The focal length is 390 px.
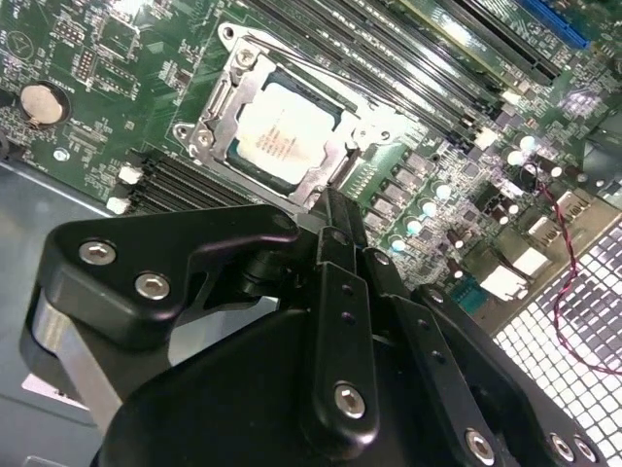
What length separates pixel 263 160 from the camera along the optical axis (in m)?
0.208

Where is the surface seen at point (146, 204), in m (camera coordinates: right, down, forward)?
(-0.096, -0.016, 0.226)

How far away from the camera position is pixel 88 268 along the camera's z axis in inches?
2.61

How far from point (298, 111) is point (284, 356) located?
148 millimetres

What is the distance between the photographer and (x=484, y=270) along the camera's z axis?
226 mm

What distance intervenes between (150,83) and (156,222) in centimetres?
14.2

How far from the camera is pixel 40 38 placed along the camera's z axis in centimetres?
18.7

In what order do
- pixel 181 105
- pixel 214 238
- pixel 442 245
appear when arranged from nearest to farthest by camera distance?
pixel 214 238
pixel 181 105
pixel 442 245

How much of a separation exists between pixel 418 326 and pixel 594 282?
15.4cm

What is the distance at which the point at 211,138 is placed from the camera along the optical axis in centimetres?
20.4

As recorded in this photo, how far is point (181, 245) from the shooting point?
0.272 feet

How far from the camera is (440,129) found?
0.676 feet

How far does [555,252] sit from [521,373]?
0.150 m

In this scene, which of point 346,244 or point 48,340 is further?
point 346,244

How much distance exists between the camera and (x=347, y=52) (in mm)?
189

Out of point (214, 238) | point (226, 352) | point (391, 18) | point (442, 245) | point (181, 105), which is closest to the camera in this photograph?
point (226, 352)

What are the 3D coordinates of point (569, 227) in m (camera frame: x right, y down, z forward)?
(0.148, -0.003, 0.218)

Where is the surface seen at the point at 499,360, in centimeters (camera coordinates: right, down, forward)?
(4.9, 3.3, 9.8)

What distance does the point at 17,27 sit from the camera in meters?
0.185

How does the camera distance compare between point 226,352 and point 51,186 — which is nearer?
point 226,352

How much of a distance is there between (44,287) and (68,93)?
0.570ft

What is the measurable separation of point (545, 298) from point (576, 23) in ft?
0.450
